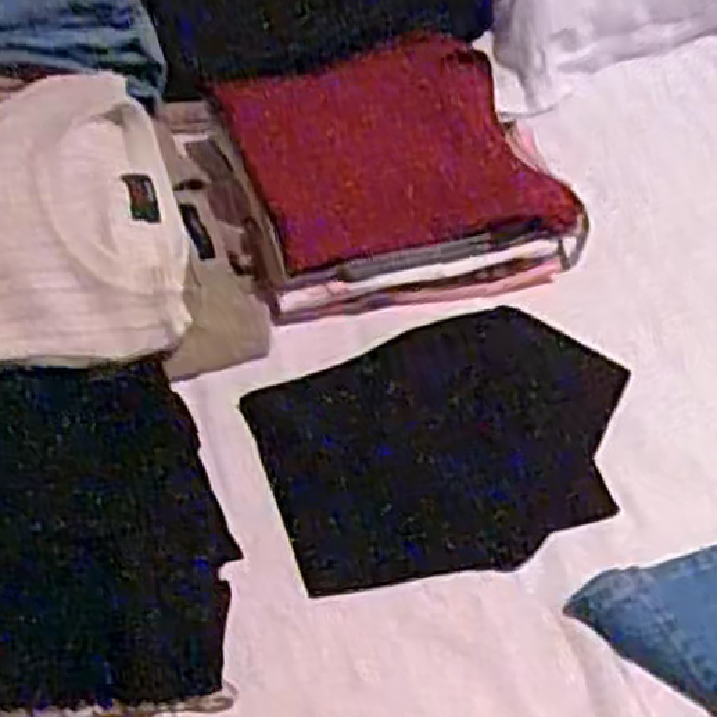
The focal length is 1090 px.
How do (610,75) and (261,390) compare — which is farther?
(610,75)

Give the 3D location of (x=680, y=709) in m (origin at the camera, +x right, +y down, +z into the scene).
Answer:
(0.194, 0.212, 0.666)

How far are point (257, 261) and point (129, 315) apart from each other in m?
0.134

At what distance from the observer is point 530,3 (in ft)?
3.304

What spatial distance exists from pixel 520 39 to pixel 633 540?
1.608ft

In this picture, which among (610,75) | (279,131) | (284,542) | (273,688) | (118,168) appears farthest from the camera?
(610,75)

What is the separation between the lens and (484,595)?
0.705 m

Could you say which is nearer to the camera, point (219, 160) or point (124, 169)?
point (124, 169)

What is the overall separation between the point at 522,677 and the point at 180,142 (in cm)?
54.5

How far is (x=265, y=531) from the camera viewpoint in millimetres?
723

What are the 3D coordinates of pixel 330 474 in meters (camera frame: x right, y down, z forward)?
(-0.019, 0.081, 0.756)

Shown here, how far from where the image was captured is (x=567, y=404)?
2.598ft

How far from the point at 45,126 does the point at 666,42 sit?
1.972ft

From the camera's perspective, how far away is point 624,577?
0.704 m

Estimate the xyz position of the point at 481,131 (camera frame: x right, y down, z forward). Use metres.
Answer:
(0.098, -0.183, 0.931)

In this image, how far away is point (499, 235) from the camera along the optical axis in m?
0.863

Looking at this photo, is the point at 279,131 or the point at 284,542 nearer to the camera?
the point at 284,542

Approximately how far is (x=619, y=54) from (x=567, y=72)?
2.36 inches

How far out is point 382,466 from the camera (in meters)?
0.763

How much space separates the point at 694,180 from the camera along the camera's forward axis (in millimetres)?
982

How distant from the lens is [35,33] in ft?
2.920

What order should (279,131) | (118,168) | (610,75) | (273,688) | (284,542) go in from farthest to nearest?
(610,75) → (279,131) → (118,168) → (284,542) → (273,688)

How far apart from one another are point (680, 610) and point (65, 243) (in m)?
0.475
